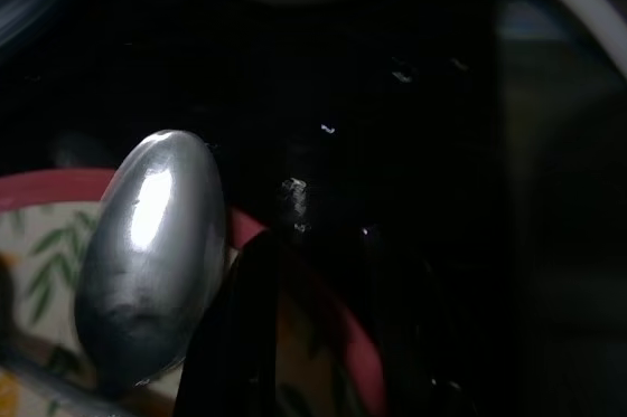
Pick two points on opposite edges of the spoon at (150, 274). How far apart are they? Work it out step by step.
True size ≈ 7.4 cm
Opposite edges: (112, 399), (194, 136)
Apparent size = √((194 - 112)² + (399 - 136)²) = 275 px
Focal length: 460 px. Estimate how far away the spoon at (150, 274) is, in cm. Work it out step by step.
Distance = focal length · true size / apparent size = 460 · 7.4 / 275 = 12.4 cm
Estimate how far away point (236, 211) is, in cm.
13.5
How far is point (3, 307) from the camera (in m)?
0.135
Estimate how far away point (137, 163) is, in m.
0.128
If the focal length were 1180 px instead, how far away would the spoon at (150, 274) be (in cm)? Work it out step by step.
Distance = focal length · true size / apparent size = 1180 · 7.4 / 275 = 31.8 cm
